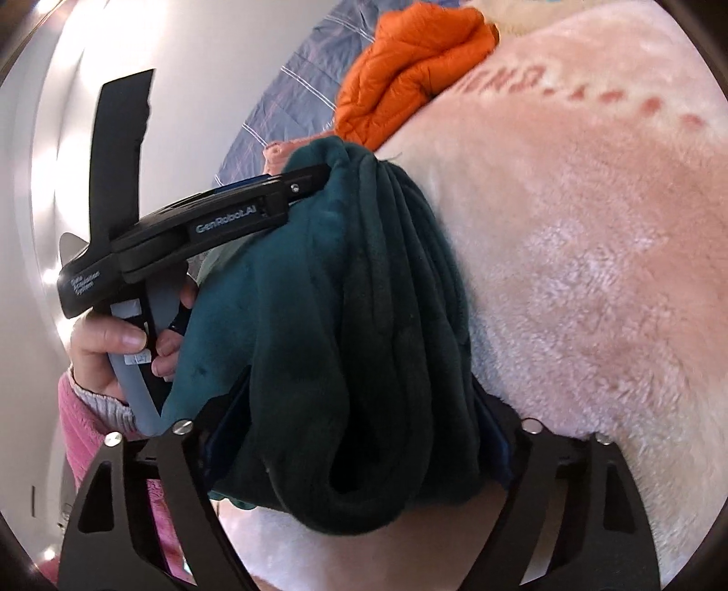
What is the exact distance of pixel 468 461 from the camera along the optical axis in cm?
7.1

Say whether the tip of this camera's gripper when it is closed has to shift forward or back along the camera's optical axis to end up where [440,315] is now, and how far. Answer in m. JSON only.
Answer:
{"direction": "back", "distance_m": 0.032}

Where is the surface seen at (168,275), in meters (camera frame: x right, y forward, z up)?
(-0.104, 0.122, 0.011)

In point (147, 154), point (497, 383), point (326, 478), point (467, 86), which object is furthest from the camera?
point (147, 154)

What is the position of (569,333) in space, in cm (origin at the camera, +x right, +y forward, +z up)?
(6.3, 6.8, -1.2)

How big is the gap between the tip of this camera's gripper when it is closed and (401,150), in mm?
206

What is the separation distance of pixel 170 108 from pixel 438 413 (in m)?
1.626

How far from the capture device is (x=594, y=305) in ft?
0.205

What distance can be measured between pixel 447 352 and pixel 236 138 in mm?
1295

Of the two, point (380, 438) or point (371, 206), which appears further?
point (371, 206)

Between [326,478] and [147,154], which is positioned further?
[147,154]

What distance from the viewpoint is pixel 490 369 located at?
0.091 metres

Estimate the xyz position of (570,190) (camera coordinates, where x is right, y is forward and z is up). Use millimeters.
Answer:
(77, 78, 39)

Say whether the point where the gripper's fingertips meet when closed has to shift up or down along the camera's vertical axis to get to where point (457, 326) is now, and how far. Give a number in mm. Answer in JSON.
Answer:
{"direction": "up", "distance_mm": 24}

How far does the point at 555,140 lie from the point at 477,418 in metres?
0.117

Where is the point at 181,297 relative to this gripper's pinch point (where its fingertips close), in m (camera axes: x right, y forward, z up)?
(-0.101, 0.001, 0.035)

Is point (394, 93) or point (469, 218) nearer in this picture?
point (469, 218)

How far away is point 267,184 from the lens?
12.3 cm

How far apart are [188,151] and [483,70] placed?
1.473m

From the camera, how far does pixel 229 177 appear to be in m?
1.078

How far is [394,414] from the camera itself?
0.078 m

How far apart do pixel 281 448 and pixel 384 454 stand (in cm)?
3.0

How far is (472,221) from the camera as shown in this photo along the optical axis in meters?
0.123

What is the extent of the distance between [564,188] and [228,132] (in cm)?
134.8

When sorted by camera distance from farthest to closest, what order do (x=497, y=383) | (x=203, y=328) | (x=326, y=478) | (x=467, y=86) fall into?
(x=467, y=86)
(x=203, y=328)
(x=497, y=383)
(x=326, y=478)

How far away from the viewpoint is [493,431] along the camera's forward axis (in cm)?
7.1

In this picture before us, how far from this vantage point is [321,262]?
0.341ft
